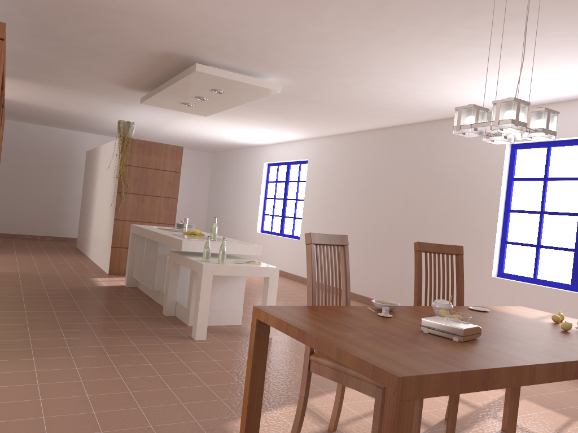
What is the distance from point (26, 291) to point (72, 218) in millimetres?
6212

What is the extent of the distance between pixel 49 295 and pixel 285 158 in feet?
17.1

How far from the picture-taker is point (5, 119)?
10.5m

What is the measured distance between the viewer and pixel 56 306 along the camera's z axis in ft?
16.0

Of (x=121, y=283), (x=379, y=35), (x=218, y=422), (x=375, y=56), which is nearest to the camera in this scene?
(x=218, y=422)

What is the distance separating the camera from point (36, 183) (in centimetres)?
1090

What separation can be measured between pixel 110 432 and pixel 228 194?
372 inches

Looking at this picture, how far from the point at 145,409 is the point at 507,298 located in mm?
3871

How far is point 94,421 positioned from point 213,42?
2.99 meters

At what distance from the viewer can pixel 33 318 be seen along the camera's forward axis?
171 inches

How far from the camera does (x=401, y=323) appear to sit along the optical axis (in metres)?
2.06

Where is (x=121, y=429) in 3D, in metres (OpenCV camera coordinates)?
(-0.82, 1.05, 2.45)

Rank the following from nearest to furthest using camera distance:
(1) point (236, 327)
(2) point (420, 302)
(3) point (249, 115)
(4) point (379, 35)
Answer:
(2) point (420, 302) < (4) point (379, 35) < (1) point (236, 327) < (3) point (249, 115)

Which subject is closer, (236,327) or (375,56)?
(375,56)

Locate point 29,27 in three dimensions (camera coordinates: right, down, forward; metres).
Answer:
(-2.22, -1.62, 4.28)

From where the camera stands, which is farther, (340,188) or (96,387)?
(340,188)

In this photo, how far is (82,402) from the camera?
273 centimetres

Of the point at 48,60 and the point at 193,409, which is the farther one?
the point at 48,60

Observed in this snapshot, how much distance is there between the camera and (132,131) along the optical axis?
724 cm

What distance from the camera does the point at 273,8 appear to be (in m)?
3.35

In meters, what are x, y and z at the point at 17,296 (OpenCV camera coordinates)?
(-2.79, 0.83, 5.14)

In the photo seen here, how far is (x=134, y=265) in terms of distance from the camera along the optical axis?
20.7ft

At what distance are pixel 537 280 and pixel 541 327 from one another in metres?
2.94
